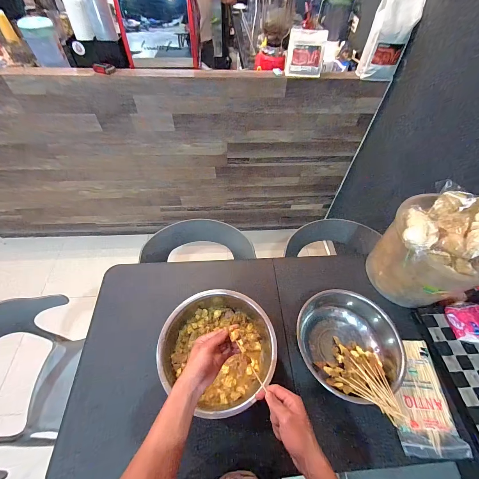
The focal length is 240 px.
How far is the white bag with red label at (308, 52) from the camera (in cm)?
103.2
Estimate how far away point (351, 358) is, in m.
0.624
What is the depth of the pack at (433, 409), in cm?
64.2
